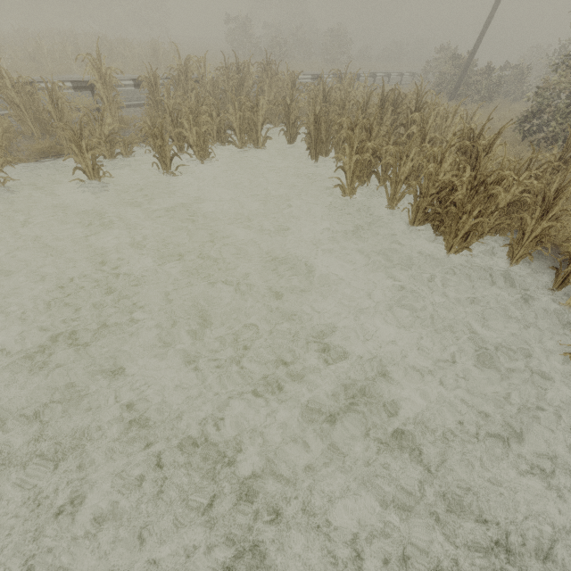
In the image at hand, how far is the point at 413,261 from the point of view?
542cm

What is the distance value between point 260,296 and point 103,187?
4808mm

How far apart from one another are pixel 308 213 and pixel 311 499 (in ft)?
18.3

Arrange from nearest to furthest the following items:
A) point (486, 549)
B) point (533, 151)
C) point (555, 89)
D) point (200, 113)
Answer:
1. point (486, 549)
2. point (533, 151)
3. point (200, 113)
4. point (555, 89)

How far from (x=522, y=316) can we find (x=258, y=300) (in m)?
4.13

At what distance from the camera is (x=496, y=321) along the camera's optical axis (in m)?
4.33

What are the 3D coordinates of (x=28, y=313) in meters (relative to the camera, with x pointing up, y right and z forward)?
(-0.42, -3.84, 4.28)

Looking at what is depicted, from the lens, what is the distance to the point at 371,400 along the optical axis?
3.50 m

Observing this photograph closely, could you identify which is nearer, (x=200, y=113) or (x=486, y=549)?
(x=486, y=549)

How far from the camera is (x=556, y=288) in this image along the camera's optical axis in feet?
15.4

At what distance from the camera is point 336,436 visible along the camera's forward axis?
320 centimetres

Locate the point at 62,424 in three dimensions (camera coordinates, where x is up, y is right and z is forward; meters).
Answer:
(-1.54, -2.48, 3.16)

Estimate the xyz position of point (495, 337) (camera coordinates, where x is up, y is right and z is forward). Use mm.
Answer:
(-752, 3027, 4113)

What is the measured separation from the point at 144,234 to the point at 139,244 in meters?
0.41

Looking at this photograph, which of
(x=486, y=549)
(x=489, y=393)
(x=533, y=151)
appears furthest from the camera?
(x=533, y=151)

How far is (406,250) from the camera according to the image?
5.70 meters

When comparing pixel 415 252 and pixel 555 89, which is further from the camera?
pixel 555 89

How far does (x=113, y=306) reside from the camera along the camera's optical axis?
450 cm

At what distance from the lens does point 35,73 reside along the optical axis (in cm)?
1553

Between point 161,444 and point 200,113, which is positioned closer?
point 161,444
